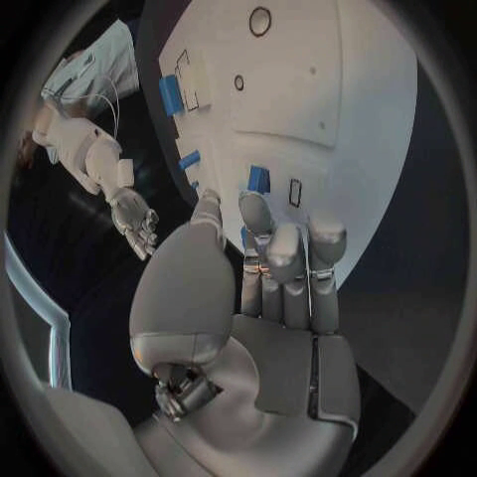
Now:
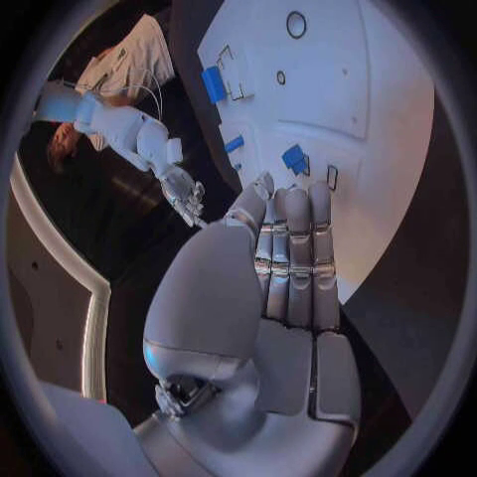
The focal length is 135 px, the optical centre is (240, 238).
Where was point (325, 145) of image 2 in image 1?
[288, 157]
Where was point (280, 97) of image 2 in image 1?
[239, 106]
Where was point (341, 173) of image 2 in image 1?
[306, 187]
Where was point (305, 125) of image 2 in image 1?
[266, 136]
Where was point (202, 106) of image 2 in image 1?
[161, 119]
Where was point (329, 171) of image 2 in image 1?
[292, 186]
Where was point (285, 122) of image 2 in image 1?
[244, 134]
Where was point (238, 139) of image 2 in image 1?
[194, 154]
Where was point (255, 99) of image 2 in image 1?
[212, 109]
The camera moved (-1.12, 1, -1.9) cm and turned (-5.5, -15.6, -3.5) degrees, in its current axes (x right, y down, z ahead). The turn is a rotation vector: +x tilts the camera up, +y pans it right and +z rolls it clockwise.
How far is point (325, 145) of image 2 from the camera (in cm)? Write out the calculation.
Same point in image 1: (288, 157)
Lens distortion: too large to triangulate
Depth ≈ 10.5 cm
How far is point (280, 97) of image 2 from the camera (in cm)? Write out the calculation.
Same point in image 1: (239, 106)
Lens distortion: too large to triangulate
Depth ≈ 11.4 cm
